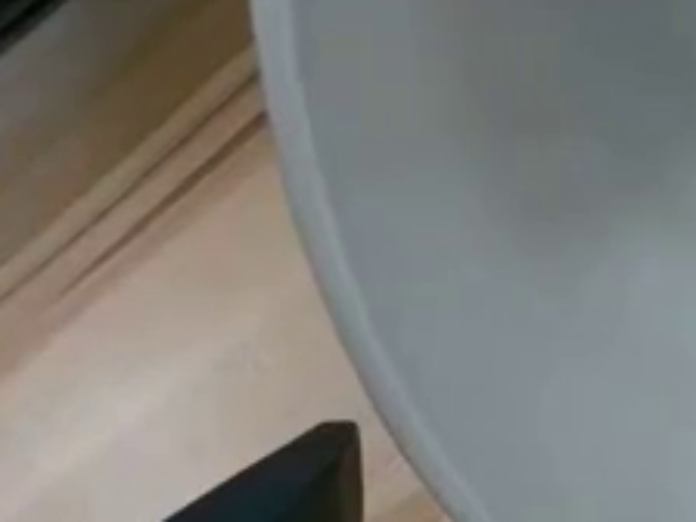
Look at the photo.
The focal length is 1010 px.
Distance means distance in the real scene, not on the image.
| point-to-point distance the spot at pixel (x=309, y=520)–the spot at pixel (x=694, y=144) | 7.5cm. |
| nearer item, the spot at pixel (x=309, y=520) vs the spot at pixel (x=567, y=166) | The spot at pixel (x=309, y=520). |
| the spot at pixel (x=206, y=396) distance from viewpoint | 16.0cm. |
| farther of the spot at pixel (x=141, y=128) and the spot at pixel (x=626, y=228) | The spot at pixel (x=141, y=128). |
| the spot at pixel (x=669, y=424) depth value | 11.7cm. |
